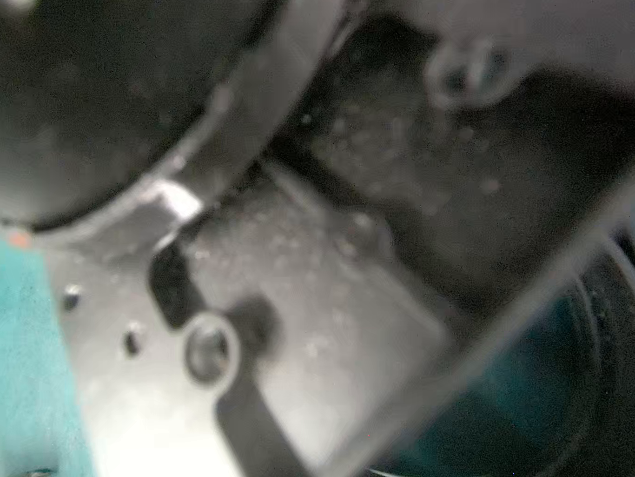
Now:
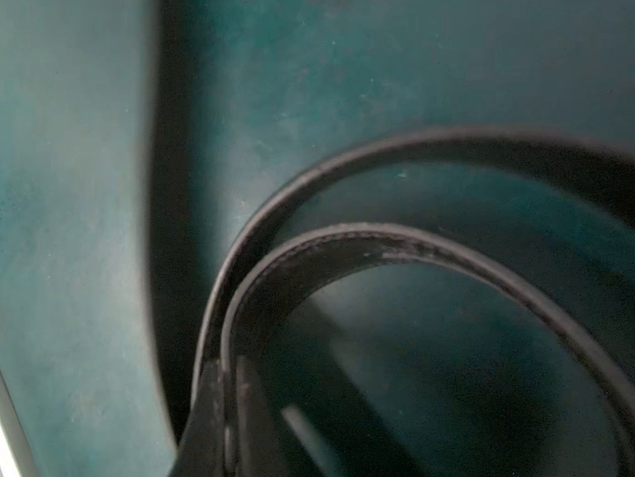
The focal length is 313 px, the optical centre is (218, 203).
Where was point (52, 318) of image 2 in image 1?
[51, 468]
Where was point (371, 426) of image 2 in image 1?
out of view
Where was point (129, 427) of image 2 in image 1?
out of view
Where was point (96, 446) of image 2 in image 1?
out of view
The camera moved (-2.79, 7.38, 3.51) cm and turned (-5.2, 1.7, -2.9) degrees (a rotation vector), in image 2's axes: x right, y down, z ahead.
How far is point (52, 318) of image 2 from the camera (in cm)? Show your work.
In image 1: (51, 468)
Lens distortion: small, but non-square pixels can throw off triangulation
Estimated depth ≈ 17.3 cm
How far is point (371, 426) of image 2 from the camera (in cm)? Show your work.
In image 1: out of view, so can't triangulate
Estimated depth ≈ 10.4 cm
